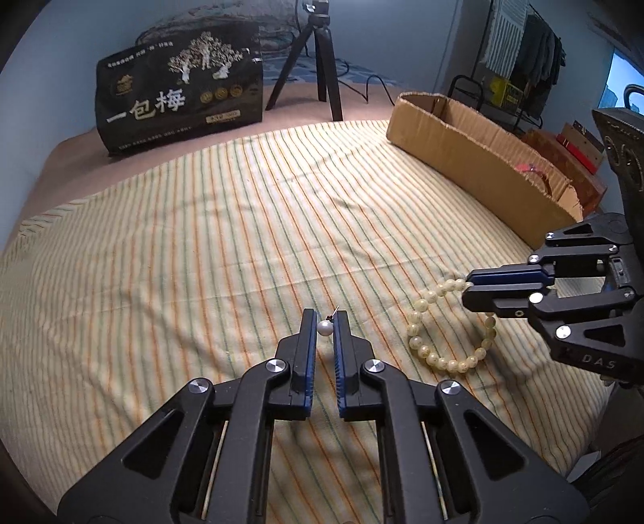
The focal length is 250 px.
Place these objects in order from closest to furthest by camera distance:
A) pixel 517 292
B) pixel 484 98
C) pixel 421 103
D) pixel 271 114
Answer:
pixel 517 292, pixel 421 103, pixel 271 114, pixel 484 98

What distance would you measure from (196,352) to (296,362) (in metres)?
0.07

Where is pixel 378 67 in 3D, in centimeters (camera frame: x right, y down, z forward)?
(41.4, -138.8, 142.8)

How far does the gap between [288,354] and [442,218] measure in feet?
0.60

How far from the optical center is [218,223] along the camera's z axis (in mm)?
175

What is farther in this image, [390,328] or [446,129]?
[446,129]

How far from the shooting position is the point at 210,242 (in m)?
0.16

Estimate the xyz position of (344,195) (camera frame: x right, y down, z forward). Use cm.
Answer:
(1.9, -5.1, 20.8)

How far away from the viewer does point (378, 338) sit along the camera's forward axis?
13.3 cm

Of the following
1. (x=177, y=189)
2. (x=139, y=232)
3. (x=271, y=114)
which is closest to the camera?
(x=139, y=232)

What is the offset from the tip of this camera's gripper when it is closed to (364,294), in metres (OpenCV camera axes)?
(0.026, -0.011, 0.020)

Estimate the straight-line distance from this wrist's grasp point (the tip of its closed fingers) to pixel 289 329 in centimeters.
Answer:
2.0

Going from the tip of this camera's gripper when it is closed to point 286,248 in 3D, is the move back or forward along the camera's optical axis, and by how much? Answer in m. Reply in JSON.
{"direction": "forward", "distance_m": 0.036}

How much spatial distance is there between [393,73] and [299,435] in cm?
212.0

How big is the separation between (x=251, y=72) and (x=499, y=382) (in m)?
0.41

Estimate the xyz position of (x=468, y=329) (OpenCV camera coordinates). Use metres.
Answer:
(0.098, 0.050, 0.140)

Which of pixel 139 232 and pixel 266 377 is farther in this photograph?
pixel 139 232

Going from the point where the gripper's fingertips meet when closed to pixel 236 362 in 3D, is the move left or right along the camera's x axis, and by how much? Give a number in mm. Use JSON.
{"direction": "left", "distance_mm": 45}

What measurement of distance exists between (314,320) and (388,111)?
0.42 meters

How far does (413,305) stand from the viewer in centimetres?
14.9

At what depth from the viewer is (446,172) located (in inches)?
9.68

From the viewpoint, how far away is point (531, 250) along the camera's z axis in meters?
0.20

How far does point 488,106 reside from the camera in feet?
5.76

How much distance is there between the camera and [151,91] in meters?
0.20

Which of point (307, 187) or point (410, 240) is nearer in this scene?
point (410, 240)

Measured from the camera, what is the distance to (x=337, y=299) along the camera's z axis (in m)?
0.15

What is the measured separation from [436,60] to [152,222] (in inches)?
91.25
